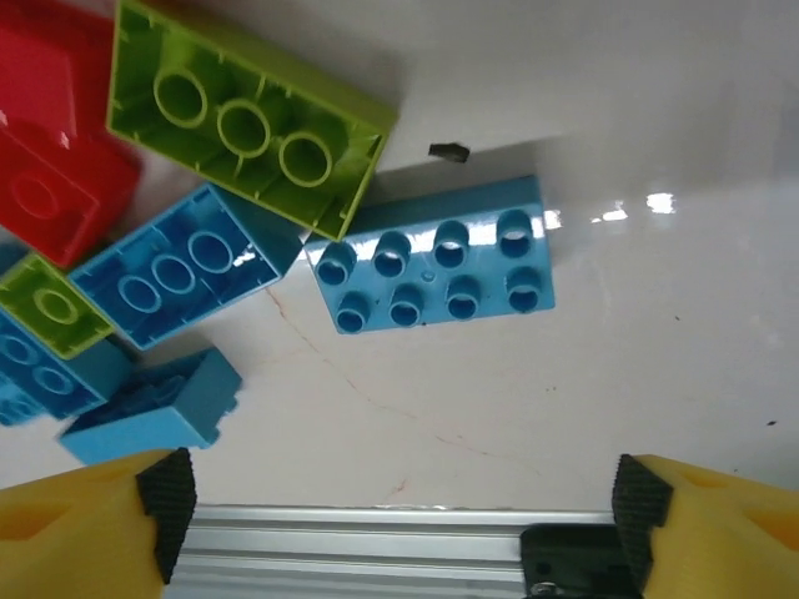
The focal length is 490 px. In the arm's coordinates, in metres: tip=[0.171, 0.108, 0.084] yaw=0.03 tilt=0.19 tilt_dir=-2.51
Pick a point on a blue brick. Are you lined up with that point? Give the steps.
Blue brick: at (462, 255)
Where the gripper would land: (432, 317)
Offset right in the picture: about 0.007 m
Offset up in the picture: about 0.021 m
Picture right, in the arm's axes = (cos(yaw), sin(yaw)) = (cos(0.03), sin(0.03)) = (1.000, 0.030)
Picture up, in the arm's axes = (-sin(yaw), cos(yaw)) = (-0.030, 1.000)
Move = offset right * picture right + offset up * picture up = 0.007 * (1.000, 0.030) + 0.021 * (-0.030, 1.000) = (0.006, 0.021) m
Goal = tip + move = (0.171, 0.108) + (0.006, 0.021) = (0.177, 0.129) m
Length of the move = sqrt(0.006^2 + 0.021^2) = 0.022 m
Lined up (within 0.02 m)? 0.022 >= 0.02, so no
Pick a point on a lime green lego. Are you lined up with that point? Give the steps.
Lime green lego: at (206, 94)
Where the gripper would land: (432, 317)
Offset right in the picture: about -0.053 m
Offset up in the picture: about 0.059 m
Picture right, in the arm's axes = (cos(yaw), sin(yaw)) = (cos(0.03), sin(0.03)) = (1.000, 0.030)
Picture up, in the arm's axes = (-sin(yaw), cos(yaw)) = (-0.030, 1.000)
Move = offset right * picture right + offset up * picture up = -0.053 * (1.000, 0.030) + 0.059 * (-0.030, 1.000) = (-0.055, 0.057) m
Goal = tip + move = (0.171, 0.108) + (-0.055, 0.057) = (0.116, 0.165) m
Length of the move = sqrt((-0.055)^2 + 0.057^2) = 0.079 m
Lined up (within 0.02 m)? 0.079 >= 0.02, so no
